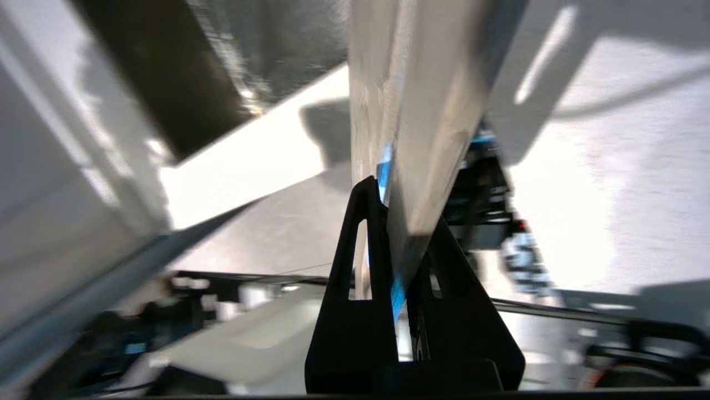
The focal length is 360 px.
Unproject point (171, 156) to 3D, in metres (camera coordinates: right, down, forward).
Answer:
(-0.317, -0.074, 0.612)

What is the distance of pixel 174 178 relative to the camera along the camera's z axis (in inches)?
24.17

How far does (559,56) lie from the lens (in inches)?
12.14

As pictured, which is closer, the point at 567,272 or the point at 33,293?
the point at 567,272

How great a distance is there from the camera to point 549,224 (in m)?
0.368

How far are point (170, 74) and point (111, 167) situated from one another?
0.214 m

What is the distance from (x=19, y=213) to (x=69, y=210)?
0.212 feet

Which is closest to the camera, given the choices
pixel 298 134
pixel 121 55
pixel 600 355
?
pixel 600 355

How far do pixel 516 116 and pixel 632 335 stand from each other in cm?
24.9

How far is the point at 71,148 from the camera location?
640 millimetres

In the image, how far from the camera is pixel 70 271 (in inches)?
24.50

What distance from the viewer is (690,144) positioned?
29.0 centimetres

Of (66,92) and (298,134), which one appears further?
(66,92)

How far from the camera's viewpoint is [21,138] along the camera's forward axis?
0.594 m

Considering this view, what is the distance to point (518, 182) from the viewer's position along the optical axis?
366 mm

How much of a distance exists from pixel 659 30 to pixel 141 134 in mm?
676

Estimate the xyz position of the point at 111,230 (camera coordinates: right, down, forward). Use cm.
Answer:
(-46.5, 5.9, 67.2)

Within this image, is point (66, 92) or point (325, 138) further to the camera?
point (66, 92)

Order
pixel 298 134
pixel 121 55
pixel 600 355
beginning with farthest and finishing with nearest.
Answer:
pixel 121 55
pixel 298 134
pixel 600 355

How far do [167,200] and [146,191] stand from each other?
0.058 metres

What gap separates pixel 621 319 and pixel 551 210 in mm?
130

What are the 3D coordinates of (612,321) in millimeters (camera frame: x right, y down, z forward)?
(262, 125, 360)

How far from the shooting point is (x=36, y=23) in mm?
586
